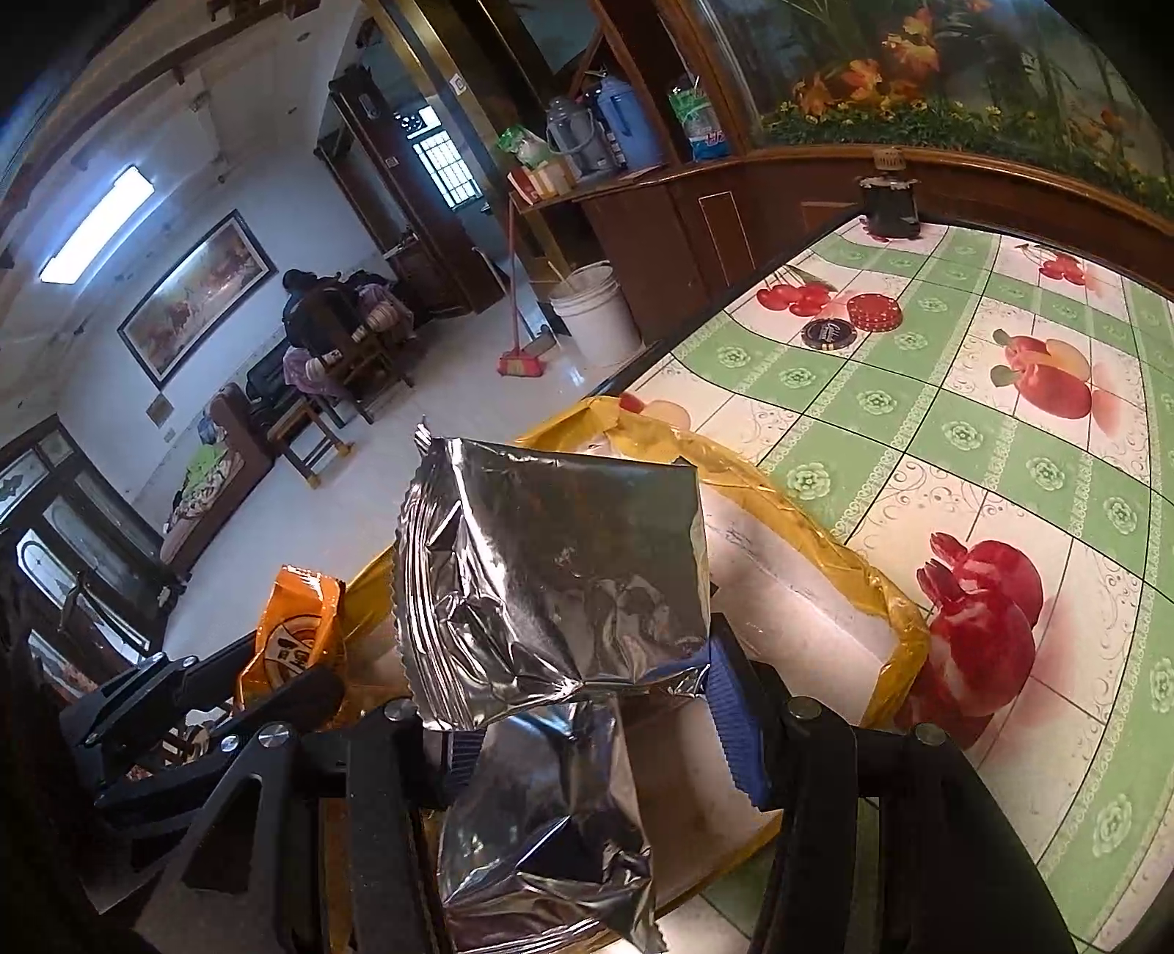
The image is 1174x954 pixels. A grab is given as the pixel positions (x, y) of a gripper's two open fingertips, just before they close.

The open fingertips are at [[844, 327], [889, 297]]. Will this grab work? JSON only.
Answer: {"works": true}

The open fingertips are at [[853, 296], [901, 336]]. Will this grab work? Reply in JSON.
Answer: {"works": true}

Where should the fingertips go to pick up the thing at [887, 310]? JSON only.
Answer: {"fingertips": [[832, 313], [916, 317]]}

